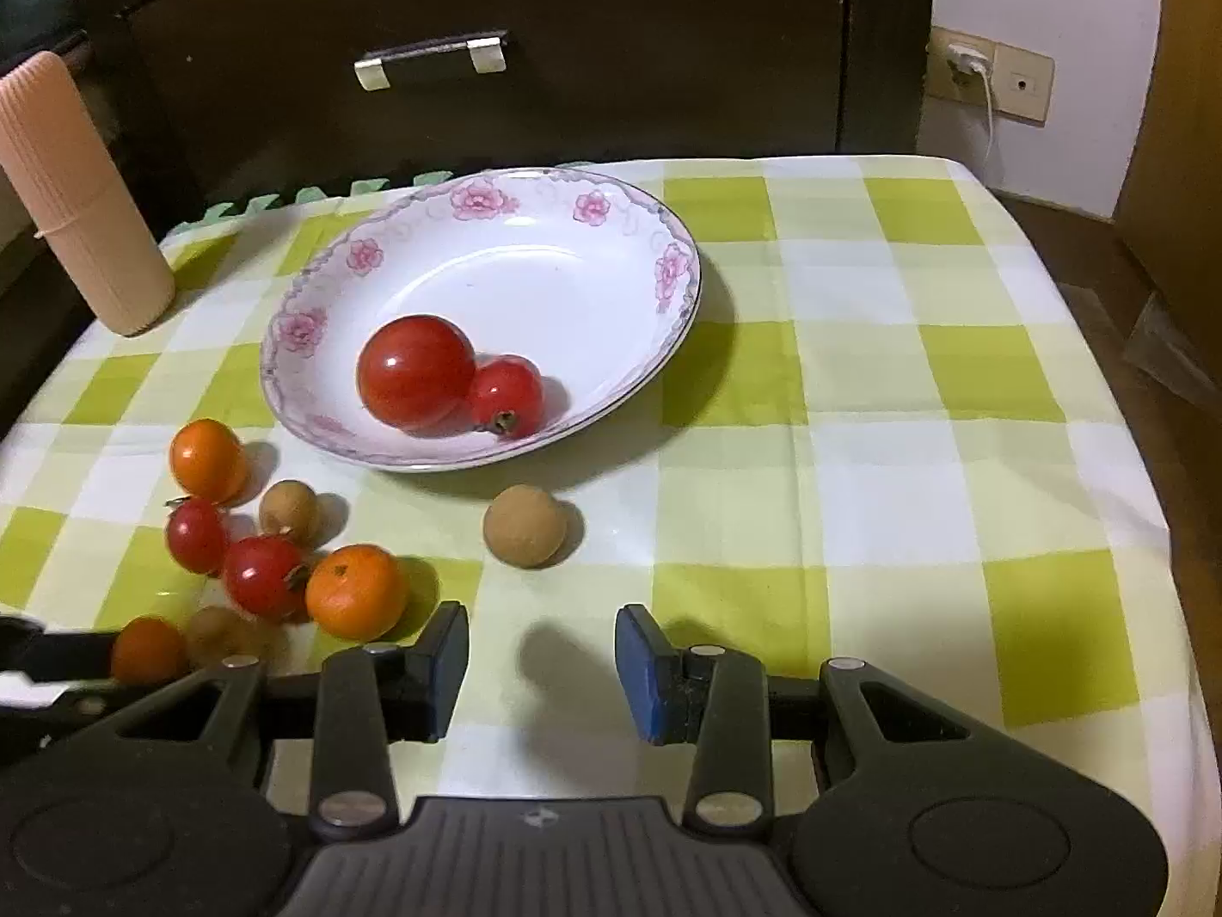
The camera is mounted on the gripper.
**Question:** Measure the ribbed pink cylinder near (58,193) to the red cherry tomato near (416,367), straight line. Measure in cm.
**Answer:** Close to 24.5cm.

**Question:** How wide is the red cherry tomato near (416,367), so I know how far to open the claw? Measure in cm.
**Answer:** roughly 4.0cm

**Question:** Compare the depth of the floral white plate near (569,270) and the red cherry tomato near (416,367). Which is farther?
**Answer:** My answer is the floral white plate.

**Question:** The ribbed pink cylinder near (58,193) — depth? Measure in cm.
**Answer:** The camera is 24.6cm from the ribbed pink cylinder near (58,193).

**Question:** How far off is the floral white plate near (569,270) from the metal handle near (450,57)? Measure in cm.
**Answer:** I get 14.7cm.

